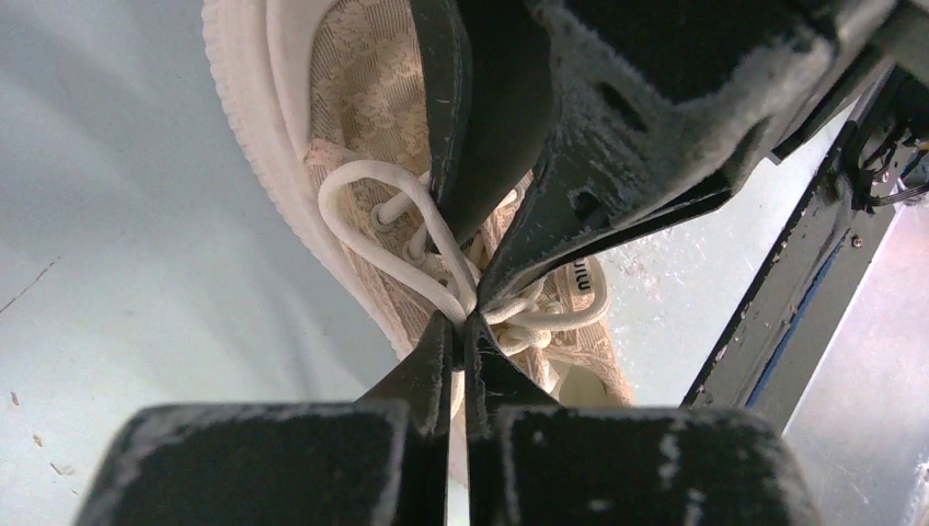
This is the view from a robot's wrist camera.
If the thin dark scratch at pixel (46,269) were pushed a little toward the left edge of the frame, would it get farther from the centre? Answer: yes
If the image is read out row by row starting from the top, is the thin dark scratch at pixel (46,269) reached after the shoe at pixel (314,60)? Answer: yes
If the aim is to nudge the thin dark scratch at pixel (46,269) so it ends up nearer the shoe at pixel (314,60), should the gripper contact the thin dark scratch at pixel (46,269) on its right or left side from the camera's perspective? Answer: left
